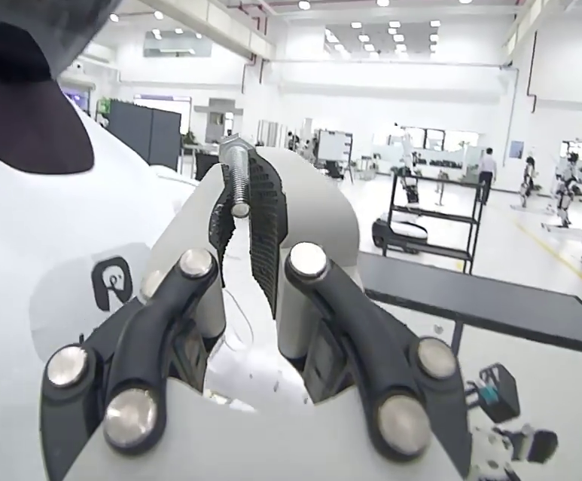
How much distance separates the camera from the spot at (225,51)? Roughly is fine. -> Around 6.35 m.
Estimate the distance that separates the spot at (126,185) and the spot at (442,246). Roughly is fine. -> Around 3.75 m.
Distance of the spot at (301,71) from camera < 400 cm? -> Nope.
